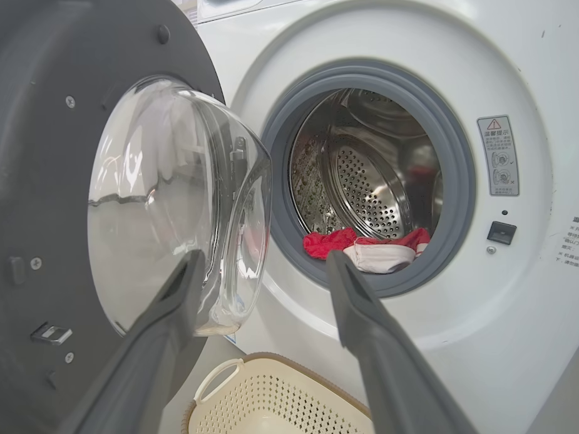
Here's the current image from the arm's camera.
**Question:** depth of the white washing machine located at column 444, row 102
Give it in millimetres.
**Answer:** 325 millimetres

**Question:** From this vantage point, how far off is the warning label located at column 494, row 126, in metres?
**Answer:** 0.297 metres

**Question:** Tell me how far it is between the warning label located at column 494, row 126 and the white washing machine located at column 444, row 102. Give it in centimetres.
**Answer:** 5.5 centimetres

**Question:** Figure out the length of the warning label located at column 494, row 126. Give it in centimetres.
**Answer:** 8.1 centimetres

